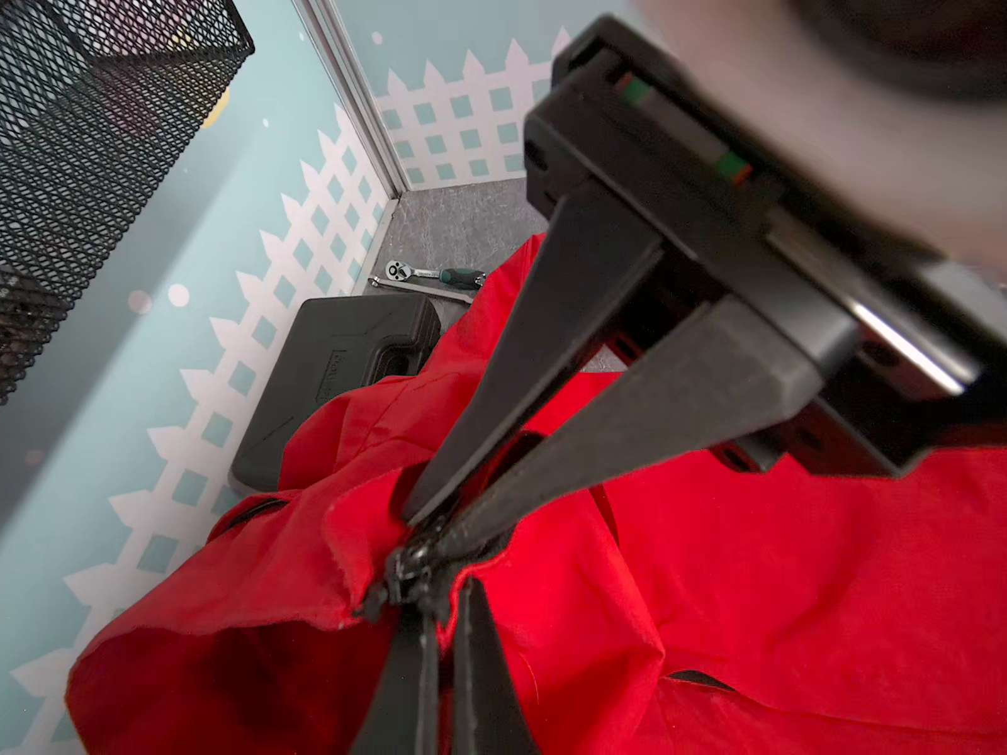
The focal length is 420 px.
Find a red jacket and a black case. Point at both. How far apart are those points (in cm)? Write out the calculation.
Red jacket: pixel (851, 599), depth ≈ 28.9 cm
Black case: pixel (356, 339), depth ≈ 50.3 cm
Difference across the image ≈ 42.3 cm
Depth difference = 50.3 - 28.9 = 21.4 cm
Distance = sqrt(difference across the image^2 + depth difference^2) = sqrt(42.3^2 + 21.4^2) = 47.4 cm
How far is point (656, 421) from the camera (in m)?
0.075
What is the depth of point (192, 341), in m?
0.439
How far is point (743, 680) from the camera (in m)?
0.278
